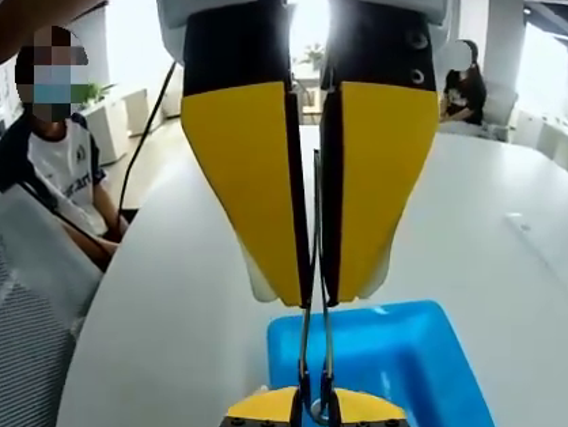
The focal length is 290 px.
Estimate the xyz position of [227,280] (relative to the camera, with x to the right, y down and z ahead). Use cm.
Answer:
(-5.7, 6.6, 27.9)

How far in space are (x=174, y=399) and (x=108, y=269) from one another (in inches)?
7.79

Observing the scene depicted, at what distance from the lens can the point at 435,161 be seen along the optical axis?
0.54 metres

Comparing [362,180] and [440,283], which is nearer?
[362,180]

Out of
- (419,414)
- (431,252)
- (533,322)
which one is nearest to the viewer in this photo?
(419,414)

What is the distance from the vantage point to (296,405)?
0.269 feet

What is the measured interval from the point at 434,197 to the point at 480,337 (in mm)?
258

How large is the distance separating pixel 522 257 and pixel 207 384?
39.3 centimetres

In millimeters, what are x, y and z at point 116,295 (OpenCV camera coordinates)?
(-185, 80, 266)

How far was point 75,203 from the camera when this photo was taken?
2.261 feet

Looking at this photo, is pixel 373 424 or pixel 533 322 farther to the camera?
pixel 533 322

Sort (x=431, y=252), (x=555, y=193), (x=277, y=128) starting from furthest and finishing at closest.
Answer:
1. (x=555, y=193)
2. (x=431, y=252)
3. (x=277, y=128)

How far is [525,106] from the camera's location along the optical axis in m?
2.24

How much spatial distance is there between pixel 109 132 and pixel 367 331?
10.968 ft

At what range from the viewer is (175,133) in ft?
11.39

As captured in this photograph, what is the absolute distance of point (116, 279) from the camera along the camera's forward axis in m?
0.29

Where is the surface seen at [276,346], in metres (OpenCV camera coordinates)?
(-0.006, 0.077, 0.156)

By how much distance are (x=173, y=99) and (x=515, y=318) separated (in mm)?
4676

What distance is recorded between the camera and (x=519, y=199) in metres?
0.41

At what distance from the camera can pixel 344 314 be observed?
17.4 centimetres

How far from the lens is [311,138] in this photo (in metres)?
0.63

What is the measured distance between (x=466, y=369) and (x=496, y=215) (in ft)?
1.12

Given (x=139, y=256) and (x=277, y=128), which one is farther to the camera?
(x=139, y=256)
